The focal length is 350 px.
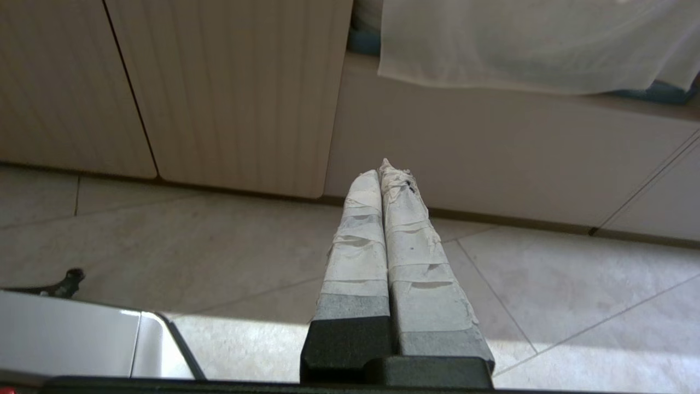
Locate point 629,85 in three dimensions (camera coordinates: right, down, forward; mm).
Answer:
(596, -248, 748)

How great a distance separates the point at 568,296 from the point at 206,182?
98.9 centimetres

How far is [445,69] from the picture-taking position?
0.701 m

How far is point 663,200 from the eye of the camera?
95.5 cm

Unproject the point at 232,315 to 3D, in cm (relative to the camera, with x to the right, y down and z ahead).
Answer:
(-25.2, 24.4, 74.3)

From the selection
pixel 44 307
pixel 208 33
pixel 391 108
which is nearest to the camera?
pixel 44 307

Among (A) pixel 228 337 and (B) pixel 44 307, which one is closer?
(B) pixel 44 307

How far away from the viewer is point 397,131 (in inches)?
31.36

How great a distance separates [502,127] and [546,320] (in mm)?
483

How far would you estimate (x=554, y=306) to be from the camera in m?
0.890

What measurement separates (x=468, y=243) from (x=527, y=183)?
21.9 cm

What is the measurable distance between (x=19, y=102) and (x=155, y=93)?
0.298m

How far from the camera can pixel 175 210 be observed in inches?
35.40

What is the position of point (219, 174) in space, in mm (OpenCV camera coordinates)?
(-339, -66, 896)

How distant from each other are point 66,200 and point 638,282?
1539mm

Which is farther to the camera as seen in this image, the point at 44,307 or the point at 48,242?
the point at 48,242

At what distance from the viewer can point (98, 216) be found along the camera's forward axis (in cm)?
85.4

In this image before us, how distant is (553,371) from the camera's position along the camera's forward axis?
771 millimetres

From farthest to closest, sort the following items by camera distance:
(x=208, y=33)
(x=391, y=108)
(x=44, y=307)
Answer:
(x=391, y=108) > (x=208, y=33) > (x=44, y=307)

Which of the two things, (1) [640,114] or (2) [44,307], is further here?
(1) [640,114]

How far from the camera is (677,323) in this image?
910 mm

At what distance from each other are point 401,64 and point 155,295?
0.705m

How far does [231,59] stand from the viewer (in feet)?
2.163
